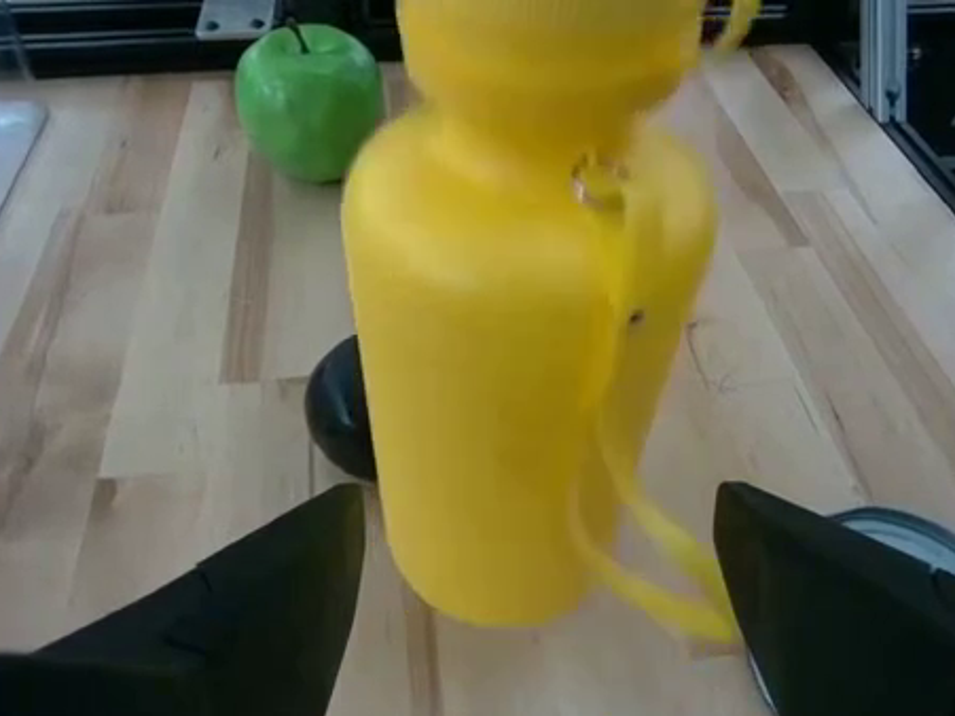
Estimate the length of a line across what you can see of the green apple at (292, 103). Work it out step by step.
Real span ≈ 7.5 cm
Endpoints: (238, 103), (382, 103)
Span in pixels = 382 − 238 = 144 px
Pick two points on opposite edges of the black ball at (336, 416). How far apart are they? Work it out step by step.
Real span ≈ 4.4 cm
Endpoints: (328, 353), (344, 469)
Span in pixels = √((344 − 328)² + (469 − 353)²) = 117 px
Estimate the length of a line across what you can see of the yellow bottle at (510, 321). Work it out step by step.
Real span ≈ 6.1 cm
Endpoints: (358, 328), (688, 314)
Span in pixels = √((688 − 358)² + (328 − 314)²) = 330 px
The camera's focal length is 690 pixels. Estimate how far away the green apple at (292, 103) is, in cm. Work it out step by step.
Depth = focal length × real span / span in pixels = 690 × 7.5 / 144 = 35.9 cm
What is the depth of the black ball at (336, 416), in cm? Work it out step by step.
Depth = focal length × real span / span in pixels = 690 × 4.4 / 117 = 25.9 cm
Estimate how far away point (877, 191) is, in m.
0.405
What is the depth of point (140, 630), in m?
0.060
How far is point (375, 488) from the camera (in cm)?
27.6
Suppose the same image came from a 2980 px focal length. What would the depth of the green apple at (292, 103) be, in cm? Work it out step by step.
Depth = focal length × real span / span in pixels = 2980 × 7.5 / 144 = 155.2 cm
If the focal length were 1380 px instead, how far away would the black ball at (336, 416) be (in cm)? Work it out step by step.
Depth = focal length × real span / span in pixels = 1380 × 4.4 / 117 = 51.9 cm
